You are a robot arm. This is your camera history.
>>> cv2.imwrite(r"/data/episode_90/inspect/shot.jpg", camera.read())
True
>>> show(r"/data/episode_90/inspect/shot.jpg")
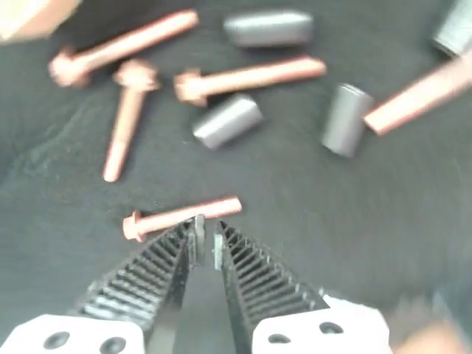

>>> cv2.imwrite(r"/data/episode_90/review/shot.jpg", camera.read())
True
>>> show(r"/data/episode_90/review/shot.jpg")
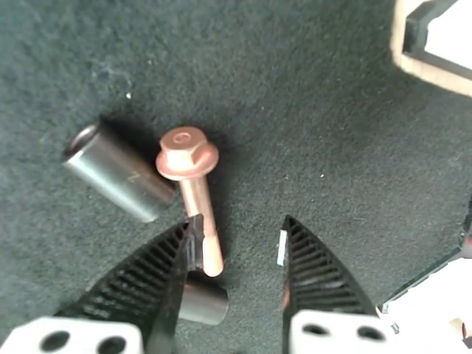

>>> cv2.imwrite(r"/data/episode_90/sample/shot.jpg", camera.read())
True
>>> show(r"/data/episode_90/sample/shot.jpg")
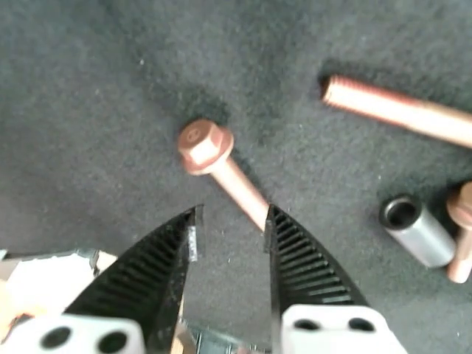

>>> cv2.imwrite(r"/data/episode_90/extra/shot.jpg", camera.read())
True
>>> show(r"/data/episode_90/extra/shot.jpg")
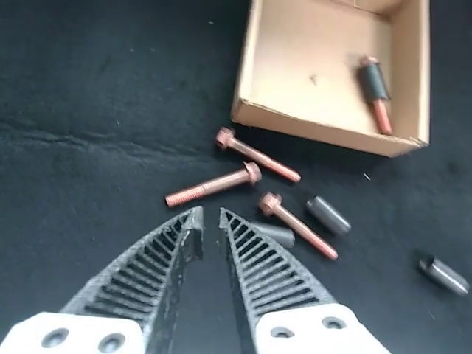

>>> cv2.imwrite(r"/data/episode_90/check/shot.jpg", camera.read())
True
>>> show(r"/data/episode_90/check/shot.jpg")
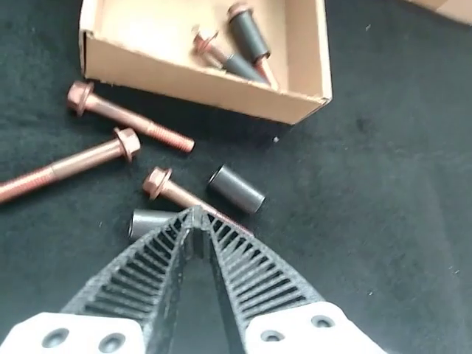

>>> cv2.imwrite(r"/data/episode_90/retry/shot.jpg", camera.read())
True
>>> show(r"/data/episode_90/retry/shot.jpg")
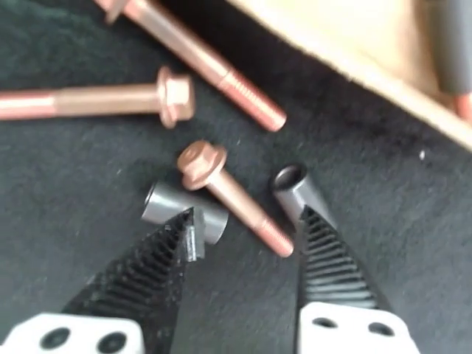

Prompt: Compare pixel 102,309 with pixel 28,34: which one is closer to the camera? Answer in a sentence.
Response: Pixel 102,309 is in front.

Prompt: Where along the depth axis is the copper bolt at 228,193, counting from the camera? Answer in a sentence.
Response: I'd estimate 130 millimeters.

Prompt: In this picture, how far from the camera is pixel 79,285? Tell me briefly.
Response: Approximately 166 millimeters.

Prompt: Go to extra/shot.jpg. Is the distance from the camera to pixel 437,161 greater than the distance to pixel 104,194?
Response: yes

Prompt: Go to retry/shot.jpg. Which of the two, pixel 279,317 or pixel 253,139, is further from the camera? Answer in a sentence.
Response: That would be pixel 279,317.

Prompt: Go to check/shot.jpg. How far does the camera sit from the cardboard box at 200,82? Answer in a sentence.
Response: It's 191 millimeters away.

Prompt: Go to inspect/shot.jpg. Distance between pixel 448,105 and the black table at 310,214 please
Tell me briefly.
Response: Somewhere around 100 millimeters.

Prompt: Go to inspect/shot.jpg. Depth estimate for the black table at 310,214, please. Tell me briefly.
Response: Around 219 millimeters.

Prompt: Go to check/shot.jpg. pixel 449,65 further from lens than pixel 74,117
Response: yes

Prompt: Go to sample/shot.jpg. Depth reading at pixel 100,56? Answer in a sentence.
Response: That's 112 millimeters.

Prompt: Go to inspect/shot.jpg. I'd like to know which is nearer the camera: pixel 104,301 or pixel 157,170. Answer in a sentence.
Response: Pixel 104,301 is closer.

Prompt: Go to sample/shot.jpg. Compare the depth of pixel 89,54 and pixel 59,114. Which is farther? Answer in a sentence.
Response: Pixel 59,114 lies farther out.

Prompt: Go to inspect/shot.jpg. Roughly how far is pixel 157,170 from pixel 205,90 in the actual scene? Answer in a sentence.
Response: It comes to 59 millimeters.

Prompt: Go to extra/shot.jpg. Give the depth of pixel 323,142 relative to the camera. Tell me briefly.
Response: 282 millimeters from the camera.

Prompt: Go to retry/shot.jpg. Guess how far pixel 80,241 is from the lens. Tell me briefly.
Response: Around 152 millimeters.

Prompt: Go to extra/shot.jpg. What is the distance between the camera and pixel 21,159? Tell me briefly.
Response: Around 236 millimeters.

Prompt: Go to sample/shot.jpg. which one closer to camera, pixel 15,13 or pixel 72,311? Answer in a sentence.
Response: That would be pixel 72,311.

